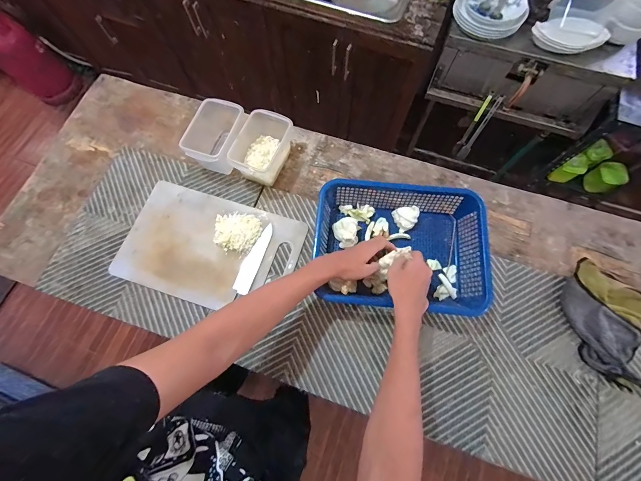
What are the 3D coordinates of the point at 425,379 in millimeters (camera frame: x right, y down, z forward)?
(211, 280, 558)

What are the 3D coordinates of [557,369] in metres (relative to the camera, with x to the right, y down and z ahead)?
(0.476, 0.259, 0.559)

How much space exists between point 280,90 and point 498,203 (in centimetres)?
123.6

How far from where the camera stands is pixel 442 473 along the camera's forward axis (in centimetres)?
127.5

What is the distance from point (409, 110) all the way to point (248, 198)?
1.026 meters

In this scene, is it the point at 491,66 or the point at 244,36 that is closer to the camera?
the point at 491,66

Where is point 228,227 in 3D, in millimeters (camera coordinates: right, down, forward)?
(-218, -31, 654)

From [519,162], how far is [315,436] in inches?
53.78

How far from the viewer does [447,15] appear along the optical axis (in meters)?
1.032

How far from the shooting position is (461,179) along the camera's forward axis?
0.695 metres

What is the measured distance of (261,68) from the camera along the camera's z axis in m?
1.413

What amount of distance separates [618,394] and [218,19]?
182.8 centimetres

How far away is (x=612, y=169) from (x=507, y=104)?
540 millimetres

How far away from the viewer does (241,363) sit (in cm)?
57.4

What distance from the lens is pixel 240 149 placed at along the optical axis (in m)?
0.655

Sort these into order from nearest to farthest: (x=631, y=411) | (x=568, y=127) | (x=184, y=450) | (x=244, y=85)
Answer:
(x=184, y=450) < (x=631, y=411) < (x=568, y=127) < (x=244, y=85)

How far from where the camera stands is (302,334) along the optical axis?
58.7 centimetres

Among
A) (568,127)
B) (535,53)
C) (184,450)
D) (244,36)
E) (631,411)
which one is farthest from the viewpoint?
(244,36)

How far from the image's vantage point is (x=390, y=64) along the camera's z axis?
123.4 centimetres

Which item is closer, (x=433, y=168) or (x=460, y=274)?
(x=460, y=274)

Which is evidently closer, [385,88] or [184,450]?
[184,450]

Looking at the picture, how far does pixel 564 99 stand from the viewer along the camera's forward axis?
1021 millimetres

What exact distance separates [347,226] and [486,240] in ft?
0.908
